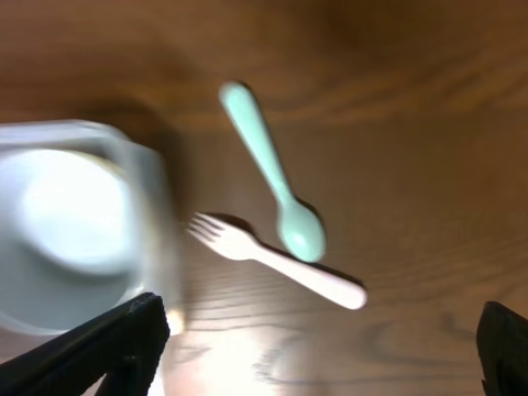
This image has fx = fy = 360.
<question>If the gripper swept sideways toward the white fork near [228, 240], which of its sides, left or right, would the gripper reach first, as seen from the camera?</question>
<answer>right</answer>
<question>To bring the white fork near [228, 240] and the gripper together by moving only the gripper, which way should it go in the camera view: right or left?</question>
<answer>left</answer>
